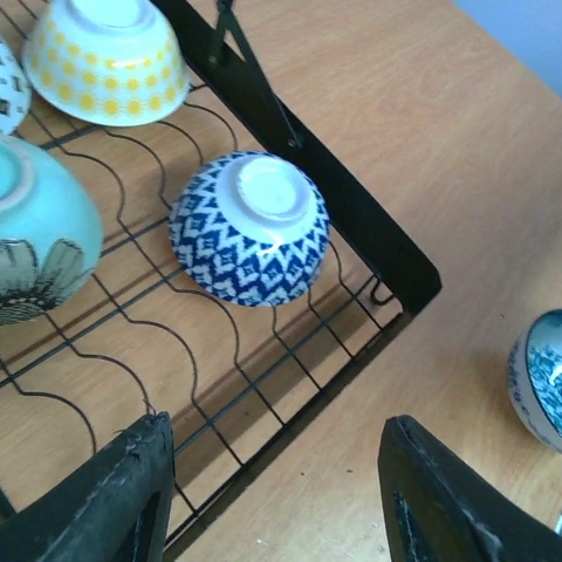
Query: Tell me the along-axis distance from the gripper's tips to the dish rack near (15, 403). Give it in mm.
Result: 132 mm
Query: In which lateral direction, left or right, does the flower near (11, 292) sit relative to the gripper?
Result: left
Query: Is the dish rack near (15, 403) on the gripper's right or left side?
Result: left
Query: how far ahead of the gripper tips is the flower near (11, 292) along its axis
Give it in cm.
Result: 14 cm
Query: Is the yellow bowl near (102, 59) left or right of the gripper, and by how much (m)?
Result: 0.12 m left
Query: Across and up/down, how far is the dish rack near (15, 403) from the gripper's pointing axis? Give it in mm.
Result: 153 mm left, then 109 mm down
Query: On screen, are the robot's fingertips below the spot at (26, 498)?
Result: no
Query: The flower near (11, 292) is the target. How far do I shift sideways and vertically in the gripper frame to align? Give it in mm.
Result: 143 mm left, then 41 mm down
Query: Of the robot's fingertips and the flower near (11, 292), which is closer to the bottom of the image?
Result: the robot's fingertips
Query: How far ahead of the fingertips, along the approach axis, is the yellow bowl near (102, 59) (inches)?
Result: 11 in
